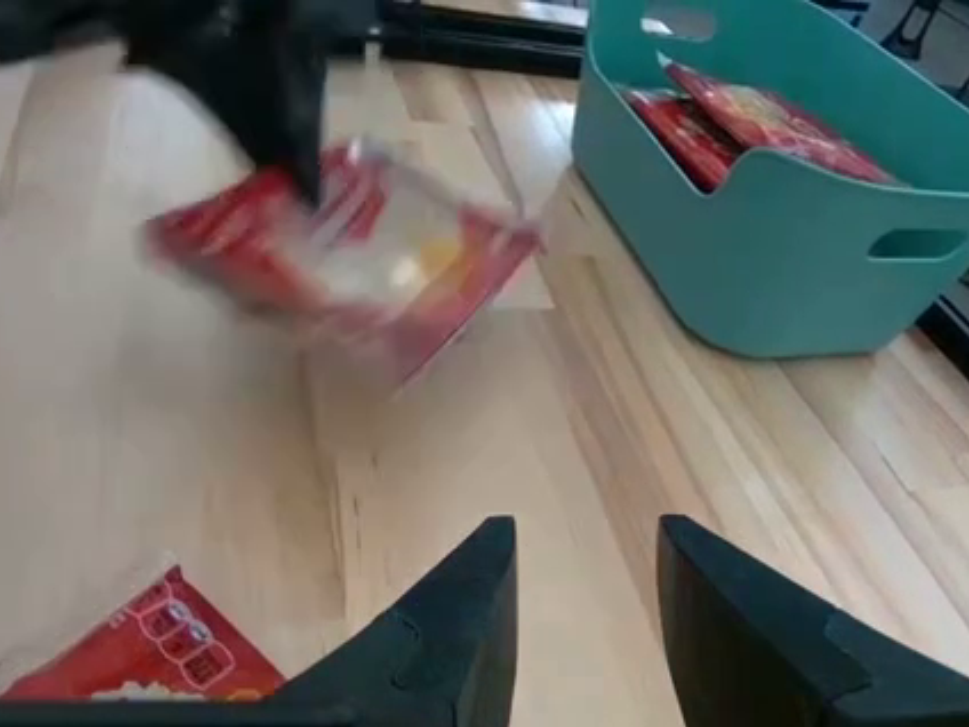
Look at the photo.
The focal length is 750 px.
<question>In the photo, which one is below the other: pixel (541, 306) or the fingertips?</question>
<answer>In the photo, the fingertips are below pixel (541, 306).</answer>
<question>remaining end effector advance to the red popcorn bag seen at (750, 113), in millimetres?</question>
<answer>The remaining forward travel before the fingers are even with the red popcorn bag seen at (750, 113) is 371 millimetres.</answer>
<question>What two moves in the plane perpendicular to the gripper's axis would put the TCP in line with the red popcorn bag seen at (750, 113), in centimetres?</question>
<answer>To center the red popcorn bag seen at (750, 113) on the tool axis, the gripper moves 12.0 centimetres to the right and 7.0 centimetres up.</answer>
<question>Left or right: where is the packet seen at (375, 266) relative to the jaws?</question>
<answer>From the hand's current position, the packet seen at (375, 266) is to the left.</answer>
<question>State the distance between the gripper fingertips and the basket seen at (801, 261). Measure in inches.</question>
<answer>Distance from the claw tips to the basket seen at (801, 261) is estimated at 11.4 inches.</answer>
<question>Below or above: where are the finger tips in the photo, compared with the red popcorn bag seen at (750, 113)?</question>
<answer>In the photo, the finger tips are below the red popcorn bag seen at (750, 113).</answer>
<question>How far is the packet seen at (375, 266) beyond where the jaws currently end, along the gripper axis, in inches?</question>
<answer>Ignoring sideways offset, the packet seen at (375, 266) is ahead of the fingertips along the tool axis by 7.8 inches.</answer>
